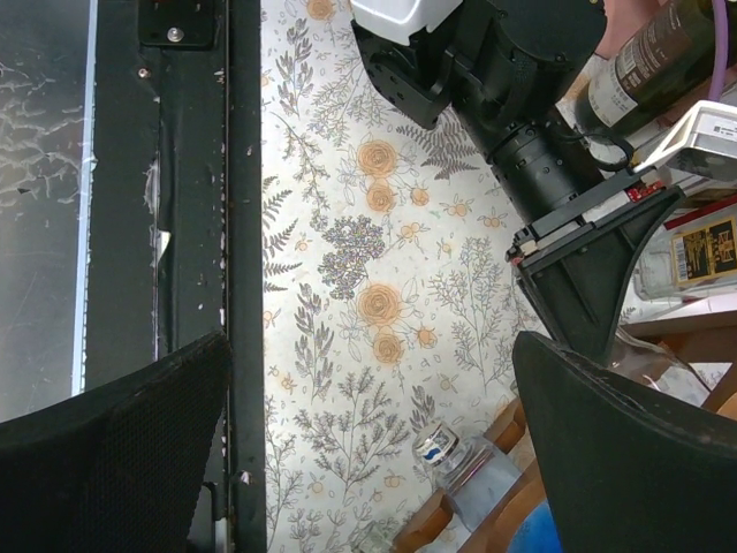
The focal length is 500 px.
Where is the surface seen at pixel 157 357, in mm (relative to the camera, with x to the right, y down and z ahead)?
(-188, 72, 444)

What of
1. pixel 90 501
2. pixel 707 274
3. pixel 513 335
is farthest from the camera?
pixel 513 335

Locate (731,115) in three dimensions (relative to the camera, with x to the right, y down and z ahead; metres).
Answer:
(0.197, -0.087, 0.265)

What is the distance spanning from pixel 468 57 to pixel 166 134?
31.0cm

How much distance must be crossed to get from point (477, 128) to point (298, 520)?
35.6 centimetres

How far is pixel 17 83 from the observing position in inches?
18.60

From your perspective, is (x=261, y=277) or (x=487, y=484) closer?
(x=487, y=484)

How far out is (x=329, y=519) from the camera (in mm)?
438

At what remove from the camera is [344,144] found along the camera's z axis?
501 mm

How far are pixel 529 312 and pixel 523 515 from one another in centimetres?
21.3

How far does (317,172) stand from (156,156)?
153 mm

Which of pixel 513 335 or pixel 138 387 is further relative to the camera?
pixel 513 335

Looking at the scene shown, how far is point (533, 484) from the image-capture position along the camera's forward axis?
327 millimetres

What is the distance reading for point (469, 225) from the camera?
0.501 meters

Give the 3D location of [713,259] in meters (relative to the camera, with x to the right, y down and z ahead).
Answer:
(0.284, -0.014, 0.403)

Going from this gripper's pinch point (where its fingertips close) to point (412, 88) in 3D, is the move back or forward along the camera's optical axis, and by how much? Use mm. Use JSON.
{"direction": "forward", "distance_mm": 177}

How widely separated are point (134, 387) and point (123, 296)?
1.283ft

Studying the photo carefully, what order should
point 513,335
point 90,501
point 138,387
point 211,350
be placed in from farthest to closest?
point 513,335, point 211,350, point 138,387, point 90,501

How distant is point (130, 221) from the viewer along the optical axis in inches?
18.16

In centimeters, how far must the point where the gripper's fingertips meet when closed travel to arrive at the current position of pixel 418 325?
33.2

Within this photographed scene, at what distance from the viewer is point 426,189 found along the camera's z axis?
502 millimetres

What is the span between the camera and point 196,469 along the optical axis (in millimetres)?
122

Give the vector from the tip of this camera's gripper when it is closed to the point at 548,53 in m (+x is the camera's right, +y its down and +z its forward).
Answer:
(0.088, -0.131, 0.097)

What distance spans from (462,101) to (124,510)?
308 millimetres

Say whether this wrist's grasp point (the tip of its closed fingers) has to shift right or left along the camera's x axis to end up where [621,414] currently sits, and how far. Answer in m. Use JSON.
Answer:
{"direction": "right", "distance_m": 0.042}

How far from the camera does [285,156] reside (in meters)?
0.492

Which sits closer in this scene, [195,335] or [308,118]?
[195,335]
